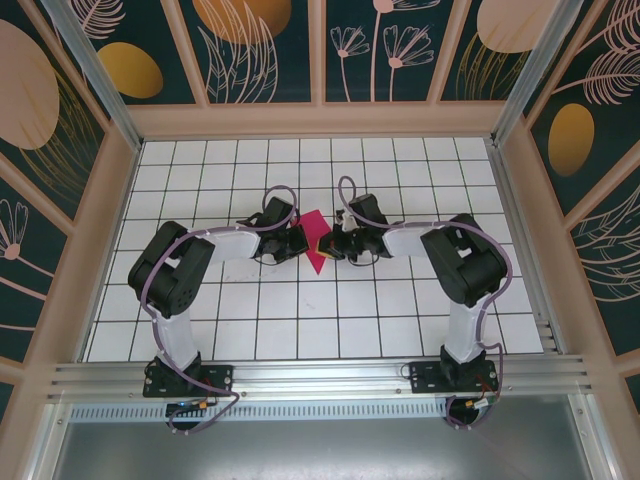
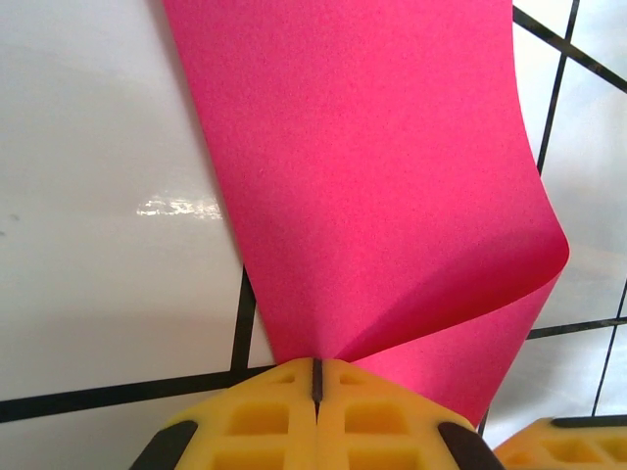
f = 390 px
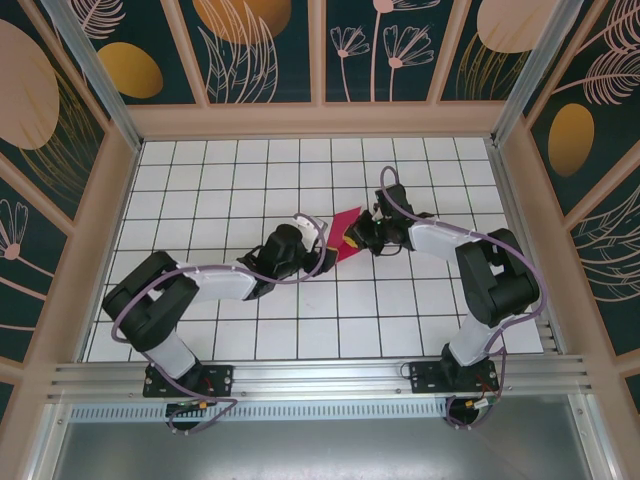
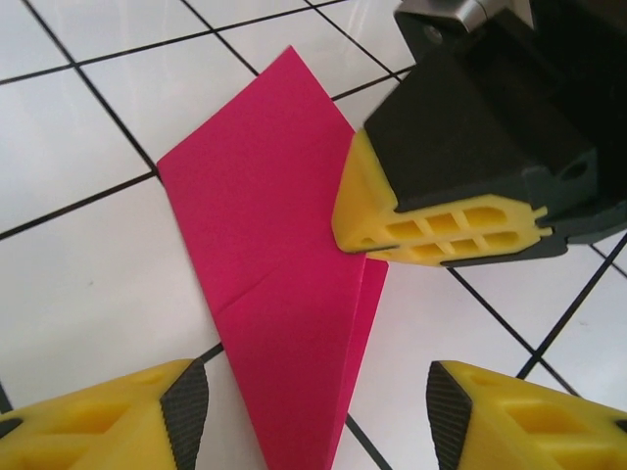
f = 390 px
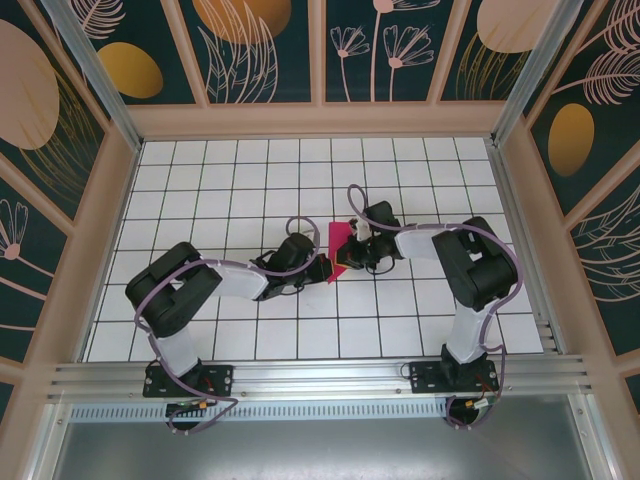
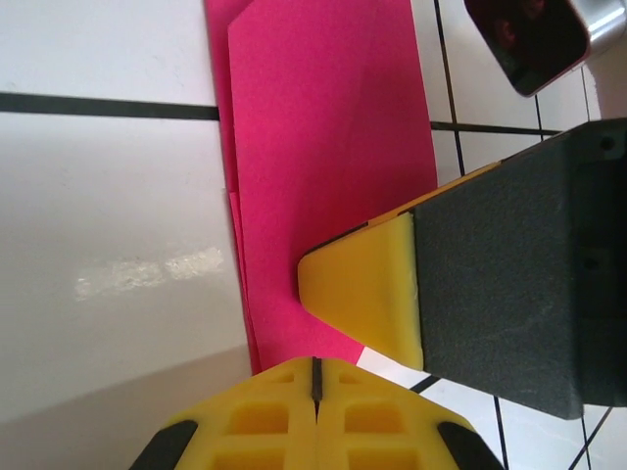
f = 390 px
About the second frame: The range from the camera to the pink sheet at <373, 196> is 0.092 m.
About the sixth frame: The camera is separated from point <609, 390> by 0.082 m.
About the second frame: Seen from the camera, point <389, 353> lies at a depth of 0.102 m.
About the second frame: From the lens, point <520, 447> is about 0.100 m away.
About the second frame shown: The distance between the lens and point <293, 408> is 0.069 m.
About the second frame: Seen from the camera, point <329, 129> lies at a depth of 0.083 m.
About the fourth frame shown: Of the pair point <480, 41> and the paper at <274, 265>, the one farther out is the paper at <274, 265>.
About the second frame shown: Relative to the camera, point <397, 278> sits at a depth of 0.100 m.
